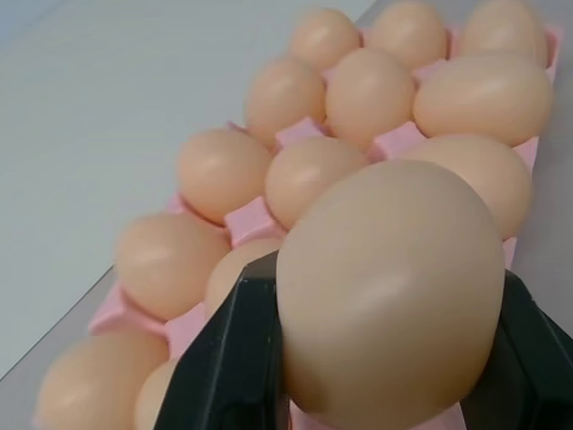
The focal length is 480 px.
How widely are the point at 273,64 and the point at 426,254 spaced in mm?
175

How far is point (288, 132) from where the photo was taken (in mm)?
209

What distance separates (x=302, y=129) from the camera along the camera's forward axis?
206 millimetres

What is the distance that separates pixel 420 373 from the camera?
6.6cm

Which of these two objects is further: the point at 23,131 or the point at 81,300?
the point at 23,131

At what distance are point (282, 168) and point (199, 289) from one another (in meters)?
0.051

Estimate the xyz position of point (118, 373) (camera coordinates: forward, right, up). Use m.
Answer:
(0.150, -0.052, -0.050)

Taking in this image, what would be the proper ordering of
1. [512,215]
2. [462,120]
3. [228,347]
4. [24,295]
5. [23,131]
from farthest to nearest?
[23,131]
[24,295]
[462,120]
[512,215]
[228,347]

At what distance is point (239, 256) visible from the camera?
0.496 feet

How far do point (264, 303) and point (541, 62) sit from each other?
18.1 cm

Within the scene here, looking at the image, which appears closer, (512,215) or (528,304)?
(528,304)

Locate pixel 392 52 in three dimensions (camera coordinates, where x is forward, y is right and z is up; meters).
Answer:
(0.217, 0.048, 0.074)

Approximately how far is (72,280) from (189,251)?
10.7 centimetres

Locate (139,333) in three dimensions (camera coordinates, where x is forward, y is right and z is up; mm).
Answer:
(165, -50, -41)

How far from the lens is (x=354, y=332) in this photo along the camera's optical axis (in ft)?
0.214

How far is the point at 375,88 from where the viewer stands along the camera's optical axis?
0.632 feet

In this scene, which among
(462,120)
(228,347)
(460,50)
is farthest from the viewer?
(460,50)

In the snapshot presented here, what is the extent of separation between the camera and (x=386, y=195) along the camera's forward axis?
0.237 ft

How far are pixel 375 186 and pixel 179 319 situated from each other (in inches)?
4.28

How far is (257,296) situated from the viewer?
74 mm

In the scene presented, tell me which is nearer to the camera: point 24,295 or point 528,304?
point 528,304

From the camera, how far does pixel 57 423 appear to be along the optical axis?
0.146m

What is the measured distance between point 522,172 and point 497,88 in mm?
39
